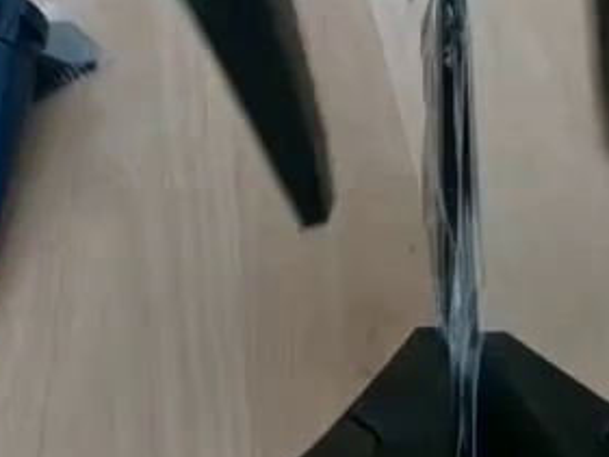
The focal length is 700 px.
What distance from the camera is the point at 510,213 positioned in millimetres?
172

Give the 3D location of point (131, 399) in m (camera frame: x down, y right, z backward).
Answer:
(0.038, -0.038, -0.162)

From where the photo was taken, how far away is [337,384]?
0.15m

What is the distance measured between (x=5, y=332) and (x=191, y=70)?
9.7 cm

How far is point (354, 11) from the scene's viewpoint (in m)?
0.23

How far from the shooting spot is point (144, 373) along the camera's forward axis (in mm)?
165

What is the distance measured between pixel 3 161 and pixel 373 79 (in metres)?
0.11

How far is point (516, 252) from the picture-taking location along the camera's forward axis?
165 mm

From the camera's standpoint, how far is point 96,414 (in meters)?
0.16

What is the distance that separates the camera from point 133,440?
0.16 meters

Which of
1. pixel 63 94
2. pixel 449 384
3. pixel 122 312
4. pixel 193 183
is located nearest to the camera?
pixel 449 384

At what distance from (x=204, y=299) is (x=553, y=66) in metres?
0.12

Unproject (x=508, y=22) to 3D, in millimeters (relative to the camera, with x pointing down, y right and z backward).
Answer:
(-65, 64, -215)

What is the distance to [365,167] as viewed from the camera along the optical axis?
19.0cm

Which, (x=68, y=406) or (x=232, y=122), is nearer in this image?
(x=68, y=406)

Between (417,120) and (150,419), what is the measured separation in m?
0.10

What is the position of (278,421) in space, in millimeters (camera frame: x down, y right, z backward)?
(41, -5, -152)

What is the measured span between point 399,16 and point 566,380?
0.17 m

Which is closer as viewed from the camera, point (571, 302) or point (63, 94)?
point (571, 302)

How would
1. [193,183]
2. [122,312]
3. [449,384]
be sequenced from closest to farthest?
[449,384], [122,312], [193,183]

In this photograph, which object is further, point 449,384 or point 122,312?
point 122,312

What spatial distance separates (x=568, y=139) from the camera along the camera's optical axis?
18.3 cm

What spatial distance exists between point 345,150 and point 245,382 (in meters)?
0.07
